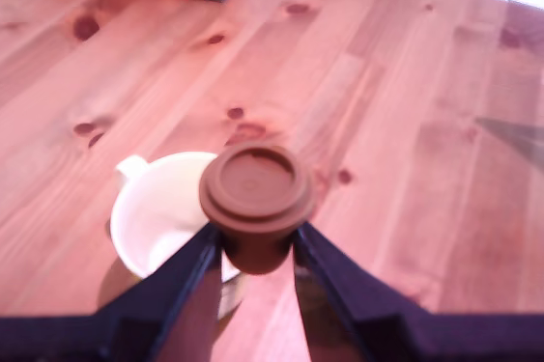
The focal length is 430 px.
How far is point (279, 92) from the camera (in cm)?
40.5
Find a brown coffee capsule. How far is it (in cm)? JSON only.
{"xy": [257, 195], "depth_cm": 11.1}
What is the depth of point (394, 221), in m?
0.325
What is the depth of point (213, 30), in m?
0.459
